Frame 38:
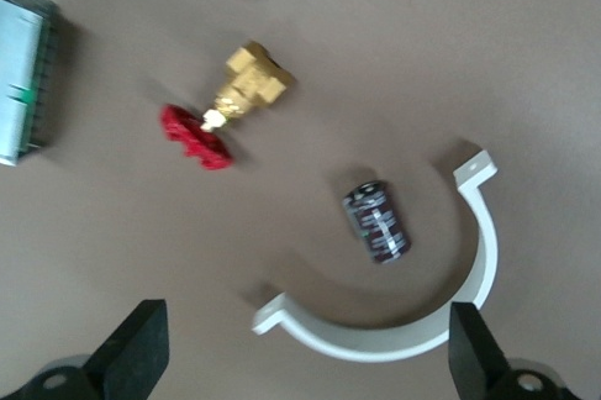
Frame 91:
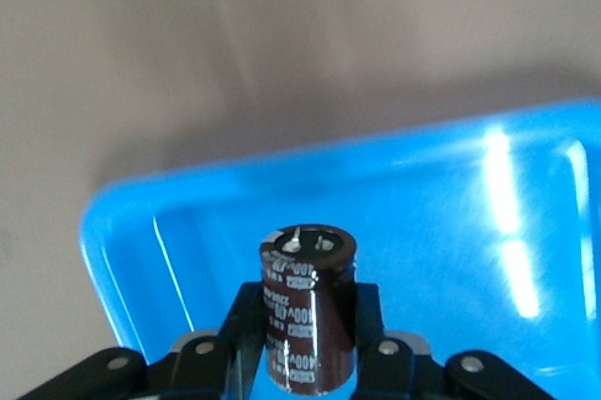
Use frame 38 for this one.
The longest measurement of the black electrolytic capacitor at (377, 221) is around 5 cm.
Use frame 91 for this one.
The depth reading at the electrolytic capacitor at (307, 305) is 13 cm.
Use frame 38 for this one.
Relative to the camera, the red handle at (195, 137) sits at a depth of 27 cm.
